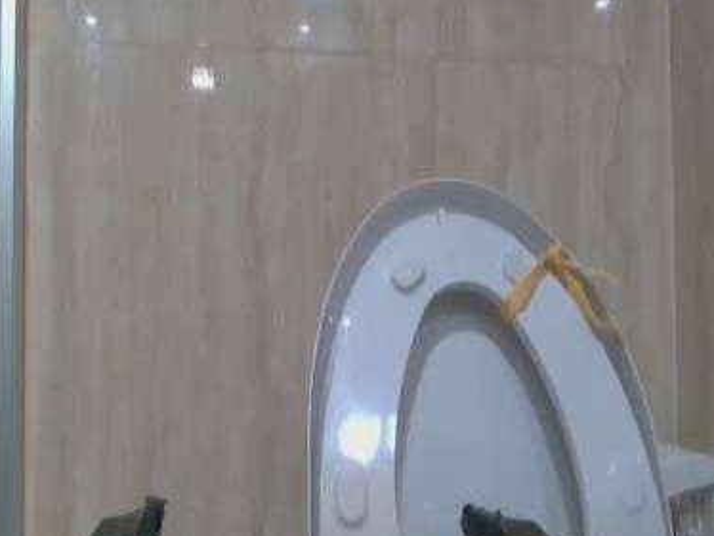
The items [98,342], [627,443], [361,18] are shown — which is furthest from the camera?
[361,18]

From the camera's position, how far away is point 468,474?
703 millimetres

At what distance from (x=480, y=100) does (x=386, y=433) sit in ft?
1.831

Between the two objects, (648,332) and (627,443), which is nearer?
(627,443)

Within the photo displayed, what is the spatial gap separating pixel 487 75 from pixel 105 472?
772mm

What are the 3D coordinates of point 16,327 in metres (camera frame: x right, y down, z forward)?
(-0.505, 0.065, 0.865)

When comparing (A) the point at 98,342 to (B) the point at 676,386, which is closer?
(A) the point at 98,342

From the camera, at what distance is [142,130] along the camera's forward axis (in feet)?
3.088

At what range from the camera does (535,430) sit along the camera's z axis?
719 millimetres

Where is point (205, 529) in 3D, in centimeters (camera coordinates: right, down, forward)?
(-23.3, 30.0, 90.9)

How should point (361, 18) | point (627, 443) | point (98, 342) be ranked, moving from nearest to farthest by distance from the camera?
point (627, 443), point (98, 342), point (361, 18)

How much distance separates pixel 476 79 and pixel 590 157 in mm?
219

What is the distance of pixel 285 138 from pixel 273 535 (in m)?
0.466

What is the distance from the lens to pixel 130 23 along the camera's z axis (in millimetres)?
956

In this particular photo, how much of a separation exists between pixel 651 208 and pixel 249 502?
0.767 m

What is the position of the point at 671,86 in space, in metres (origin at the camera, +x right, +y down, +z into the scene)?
(0.531, -0.229, 1.129)

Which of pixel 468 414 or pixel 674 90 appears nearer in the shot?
pixel 468 414

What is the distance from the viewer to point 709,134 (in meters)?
1.045

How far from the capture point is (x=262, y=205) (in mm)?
967

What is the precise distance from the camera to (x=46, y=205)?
2.966ft

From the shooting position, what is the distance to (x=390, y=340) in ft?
2.224

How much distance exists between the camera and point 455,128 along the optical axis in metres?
1.042

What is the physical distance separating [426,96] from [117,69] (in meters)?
0.491
